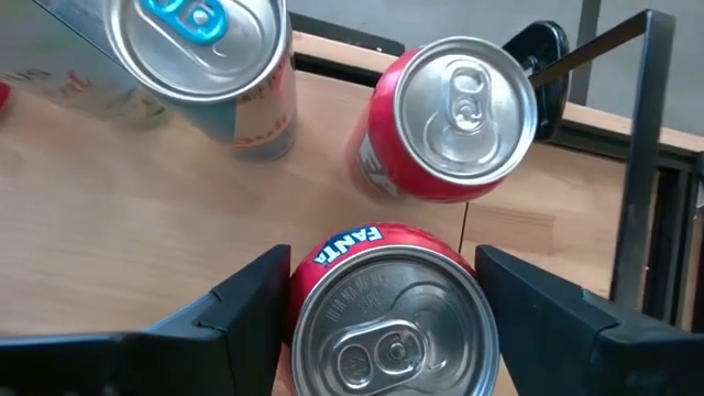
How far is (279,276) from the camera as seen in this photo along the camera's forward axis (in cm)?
8.7

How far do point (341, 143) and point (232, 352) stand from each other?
0.200 meters

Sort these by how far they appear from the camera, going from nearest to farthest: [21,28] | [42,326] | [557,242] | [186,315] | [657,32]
[186,315], [21,28], [657,32], [42,326], [557,242]

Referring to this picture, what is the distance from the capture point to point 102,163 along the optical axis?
23.0 centimetres

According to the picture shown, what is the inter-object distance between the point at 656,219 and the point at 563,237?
0.320 feet

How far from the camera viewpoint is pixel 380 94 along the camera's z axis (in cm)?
14.0

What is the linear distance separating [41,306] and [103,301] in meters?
0.036

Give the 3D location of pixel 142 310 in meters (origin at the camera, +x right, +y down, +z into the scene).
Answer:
(-0.140, 0.072, 0.228)

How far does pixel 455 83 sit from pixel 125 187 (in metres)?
0.215

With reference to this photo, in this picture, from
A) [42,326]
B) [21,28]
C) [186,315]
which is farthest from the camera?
[42,326]

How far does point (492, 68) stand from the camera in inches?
5.41

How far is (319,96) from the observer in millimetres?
250

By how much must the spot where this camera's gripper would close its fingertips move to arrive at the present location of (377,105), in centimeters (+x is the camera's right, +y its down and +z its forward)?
(-0.3, -5.6, 3.0)

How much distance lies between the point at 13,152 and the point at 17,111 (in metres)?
0.026

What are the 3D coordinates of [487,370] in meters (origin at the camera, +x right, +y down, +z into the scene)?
(0.033, 0.044, 0.090)

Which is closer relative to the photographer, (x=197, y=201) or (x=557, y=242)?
(x=197, y=201)

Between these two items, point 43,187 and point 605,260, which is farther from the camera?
point 605,260

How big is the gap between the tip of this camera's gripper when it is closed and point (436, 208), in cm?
15.4

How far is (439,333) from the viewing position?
0.091 m

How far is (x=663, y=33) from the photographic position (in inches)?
5.43

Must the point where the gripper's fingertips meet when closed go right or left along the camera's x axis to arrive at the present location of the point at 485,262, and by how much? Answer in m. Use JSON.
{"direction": "right", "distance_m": 0.023}

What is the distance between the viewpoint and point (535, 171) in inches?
12.61

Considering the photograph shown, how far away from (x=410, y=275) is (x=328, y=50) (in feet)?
0.705

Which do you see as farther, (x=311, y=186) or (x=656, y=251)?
(x=656, y=251)

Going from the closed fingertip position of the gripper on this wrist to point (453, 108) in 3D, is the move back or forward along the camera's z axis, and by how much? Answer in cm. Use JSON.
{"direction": "forward", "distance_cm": 2.4}

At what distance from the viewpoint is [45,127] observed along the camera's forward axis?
0.744 ft

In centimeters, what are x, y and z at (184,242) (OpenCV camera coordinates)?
(-11.6, 2.8, 23.4)
